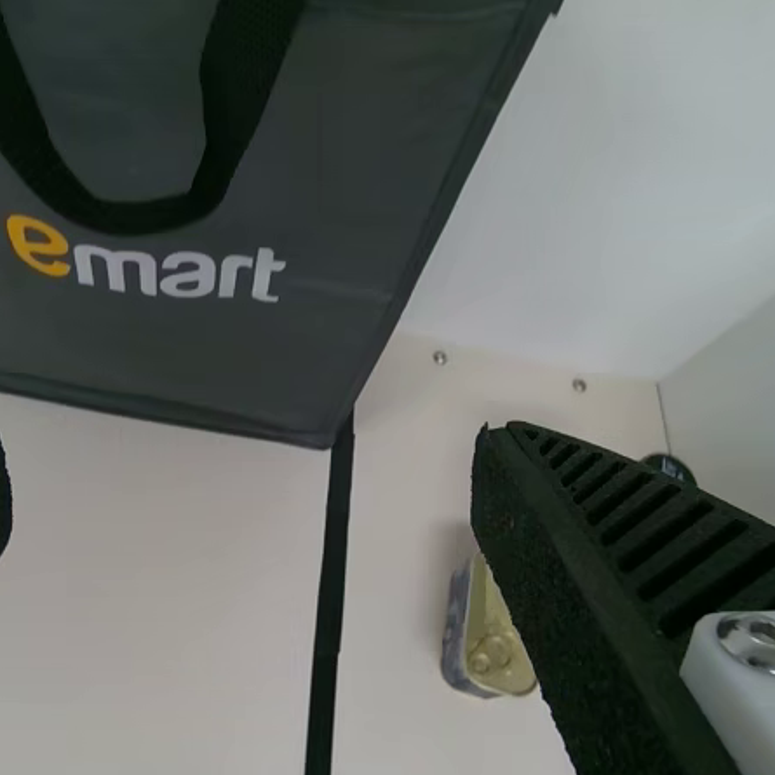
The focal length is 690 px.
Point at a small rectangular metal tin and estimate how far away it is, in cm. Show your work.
Pixel: (498, 653)
Edge pixels: (451, 584), (498, 695)
Apparent size = √((498 − 451)² + (695 − 584)²) = 121 px
True size ≈ 8.6 cm
Distance = focal length × true size / apparent size = 690 × 8.6 / 121 = 49.0 cm
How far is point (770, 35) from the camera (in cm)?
37.8
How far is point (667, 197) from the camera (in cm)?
48.3
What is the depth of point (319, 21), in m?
0.240
